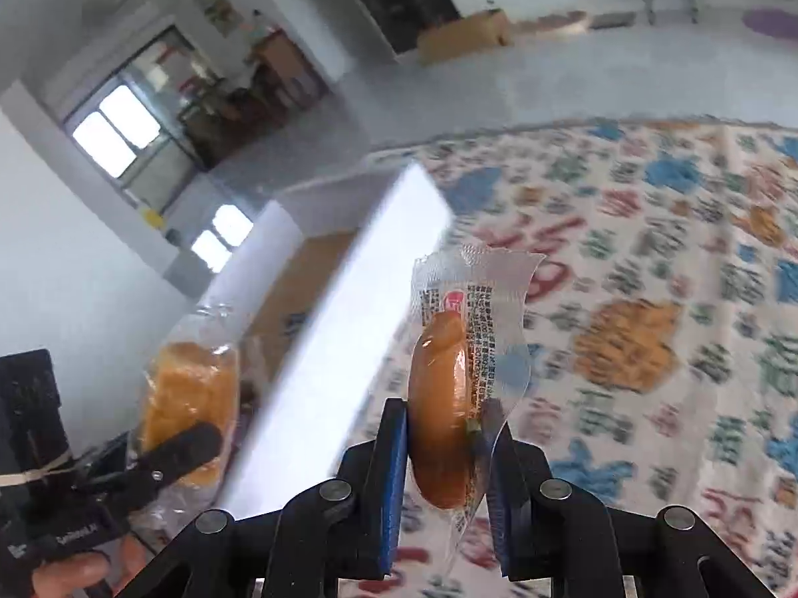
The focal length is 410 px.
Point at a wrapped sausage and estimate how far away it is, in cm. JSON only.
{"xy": [444, 418], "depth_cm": 10.5}
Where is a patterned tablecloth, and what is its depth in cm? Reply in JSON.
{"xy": [743, 331], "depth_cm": 26.5}
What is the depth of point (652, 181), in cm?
40.4
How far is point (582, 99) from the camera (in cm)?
157.8
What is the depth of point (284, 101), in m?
3.764
